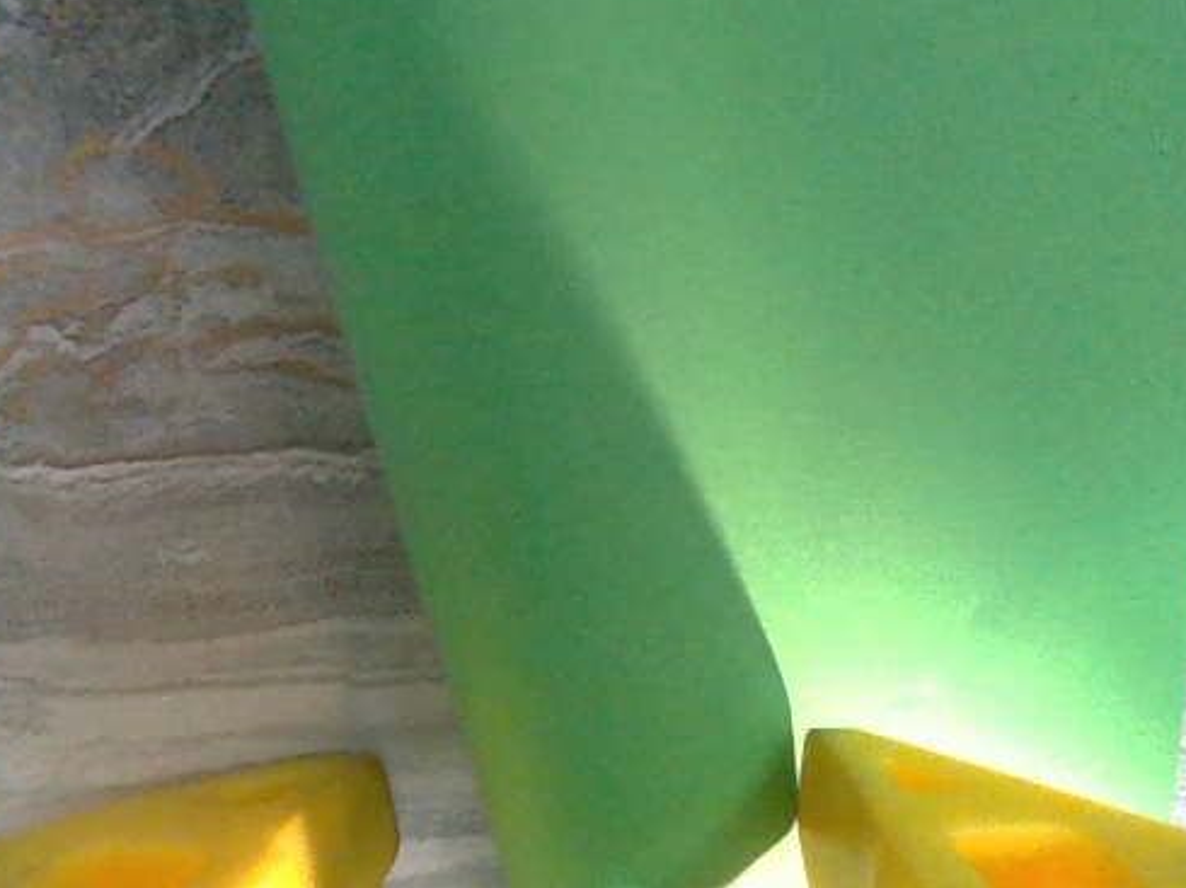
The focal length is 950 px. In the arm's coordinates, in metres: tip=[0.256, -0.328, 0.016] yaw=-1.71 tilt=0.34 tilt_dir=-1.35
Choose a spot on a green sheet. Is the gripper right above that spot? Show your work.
Green sheet: at (778, 197)
Where the gripper would land: (571, 777)
Gap right in the picture ≈ 0.017 m
Gap up in the picture ≈ 0.056 m
Picture right, in the arm's axes = (cos(yaw), sin(yaw)) = (cos(-1.71), sin(-1.71)) = (-0.139, -0.990)
Picture up, in the arm's axes = (-sin(yaw), cos(yaw)) = (0.990, -0.139)
Move = gap right × picture right + gap up × picture up = 0.017 × (-0.139, -0.990) + 0.056 × (0.990, -0.139) = (0.053, -0.025) m
New position = tip + move = (0.256, -0.328) + (0.053, -0.025) = (0.309, -0.353) m
Distance to move = √(0.053² + (-0.025)²) = 0.059 m
Lined up (within 0.02 m)? 0.059 ≥ 0.02, so no
